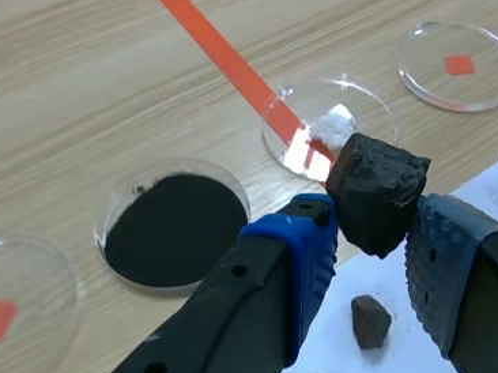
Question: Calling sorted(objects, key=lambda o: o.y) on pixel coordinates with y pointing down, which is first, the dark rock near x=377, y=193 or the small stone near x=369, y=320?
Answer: The dark rock.

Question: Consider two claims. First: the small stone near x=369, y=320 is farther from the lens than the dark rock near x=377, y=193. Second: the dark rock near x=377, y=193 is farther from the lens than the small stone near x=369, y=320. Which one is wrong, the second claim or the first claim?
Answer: The second claim.

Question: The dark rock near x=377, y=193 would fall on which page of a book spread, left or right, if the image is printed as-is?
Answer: Right.

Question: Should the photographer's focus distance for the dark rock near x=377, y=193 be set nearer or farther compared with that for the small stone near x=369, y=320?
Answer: Nearer.

